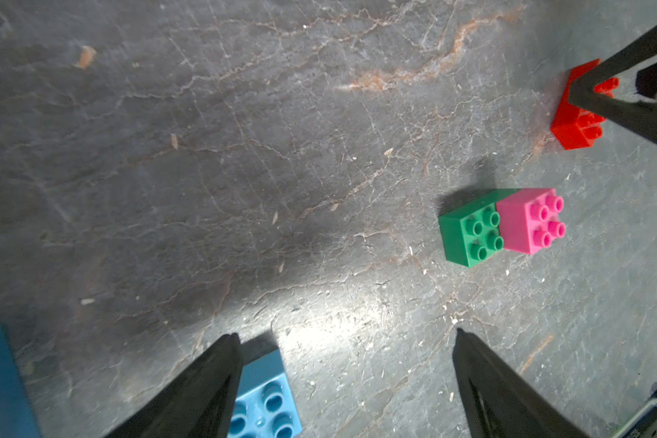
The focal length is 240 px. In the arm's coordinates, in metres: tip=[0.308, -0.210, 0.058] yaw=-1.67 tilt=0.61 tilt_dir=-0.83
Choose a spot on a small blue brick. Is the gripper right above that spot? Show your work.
Small blue brick: at (265, 414)
Going straight down, the gripper lands at: (310, 309)
Gap right in the picture: about -0.027 m
Gap up in the picture: about -0.034 m
Picture right, in the arm's axes = (cos(yaw), sin(yaw)) = (cos(-1.67), sin(-1.67)) = (-0.099, -0.995)
Picture up, in the arm's axes = (-sin(yaw), cos(yaw)) = (0.995, -0.099)
Move = gap right * picture right + gap up * picture up = -0.027 * (-0.099, -0.995) + (-0.034) * (0.995, -0.099) = (-0.031, 0.030) m
Target = tip + move = (0.308, -0.210) + (-0.031, 0.030) = (0.277, -0.180) m
Distance to move = sqrt((-0.031)^2 + 0.030^2) = 0.043 m
Lined up (within 0.02 m)? 0.043 >= 0.02, so no
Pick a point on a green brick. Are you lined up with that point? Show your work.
Green brick: at (469, 247)
Going straight down, the gripper lands at: (310, 309)
Gap right in the picture: about 0.099 m
Gap up in the picture: about 0.028 m
Picture right, in the arm's axes = (cos(yaw), sin(yaw)) = (cos(-1.67), sin(-1.67)) = (-0.099, -0.995)
Picture up, in the arm's axes = (-sin(yaw), cos(yaw)) = (0.995, -0.099)
Move = gap right * picture right + gap up * picture up = 0.099 * (-0.099, -0.995) + 0.028 * (0.995, -0.099) = (0.018, -0.101) m
Target = tip + move = (0.308, -0.210) + (0.018, -0.101) = (0.326, -0.311) m
Distance to move = sqrt(0.018^2 + (-0.101)^2) = 0.103 m
Lined up (within 0.02 m)? 0.103 >= 0.02, so no
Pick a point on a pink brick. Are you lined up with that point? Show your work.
Pink brick: at (530, 227)
Going straight down, the gripper lands at: (310, 309)
Gap right in the picture: about 0.127 m
Gap up in the picture: about 0.041 m
Picture right, in the arm's axes = (cos(yaw), sin(yaw)) = (cos(-1.67), sin(-1.67)) = (-0.099, -0.995)
Picture up, in the arm's axes = (-sin(yaw), cos(yaw)) = (0.995, -0.099)
Move = gap right * picture right + gap up * picture up = 0.127 * (-0.099, -0.995) + 0.041 * (0.995, -0.099) = (0.028, -0.130) m
Target = tip + move = (0.308, -0.210) + (0.028, -0.130) = (0.336, -0.340) m
Distance to move = sqrt(0.028^2 + (-0.130)^2) = 0.133 m
Lined up (within 0.02 m)? 0.133 >= 0.02, so no
